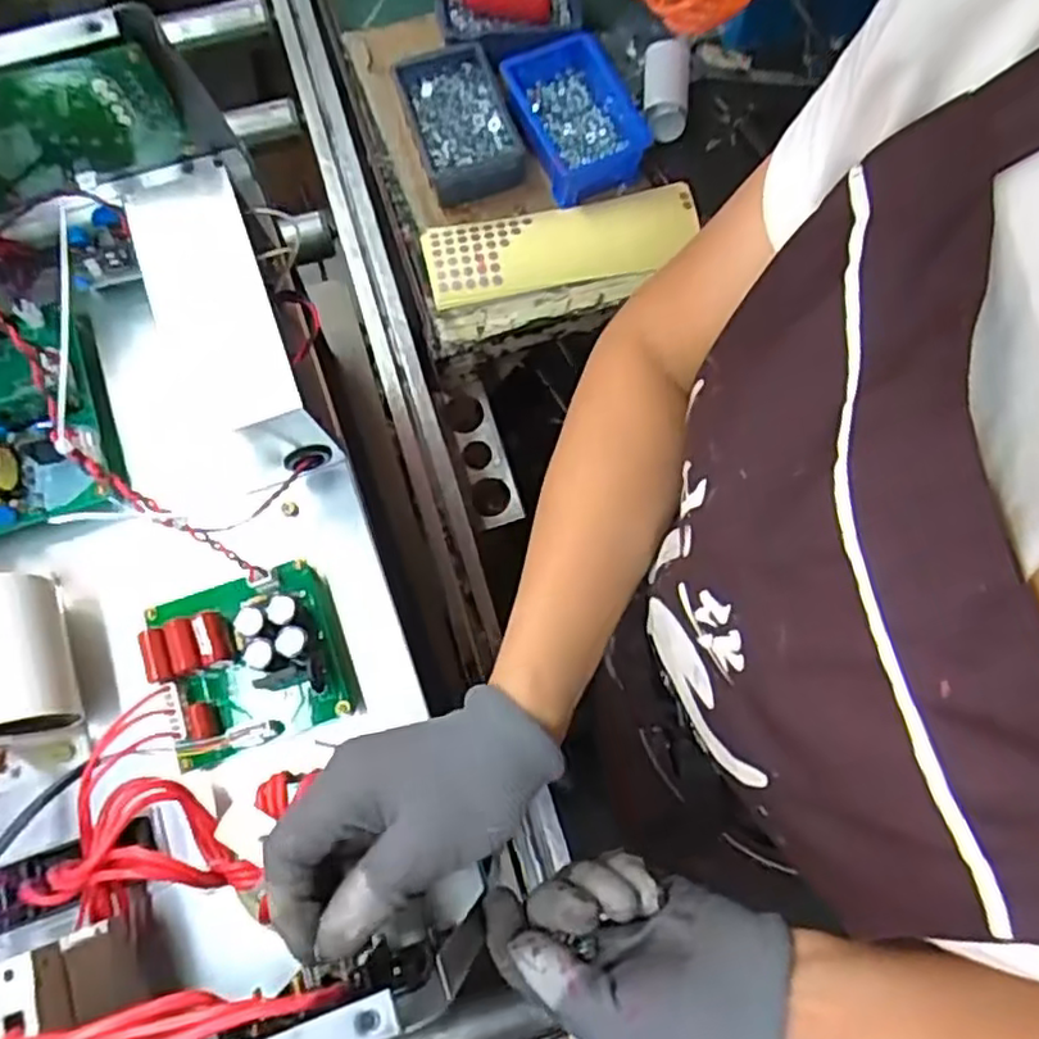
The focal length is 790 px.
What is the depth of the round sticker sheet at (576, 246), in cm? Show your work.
Endpoints: (426, 270), (699, 220)
True size ≈ 26.9 cm
Size in pixels = √((699 − 426)² + (270 − 220)²) = 278 px
Depth = focal length × true size / size in pixels = 790 × 26.9 / 278 = 76.4 cm
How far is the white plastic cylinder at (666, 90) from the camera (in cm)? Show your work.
Endpoints: (666, 38), (666, 144)
True size ≈ 10.8 cm
Size in pixels = 144 − 38 = 106 px
Depth = focal length × true size / size in pixels = 790 × 10.8 / 106 = 80.5 cm
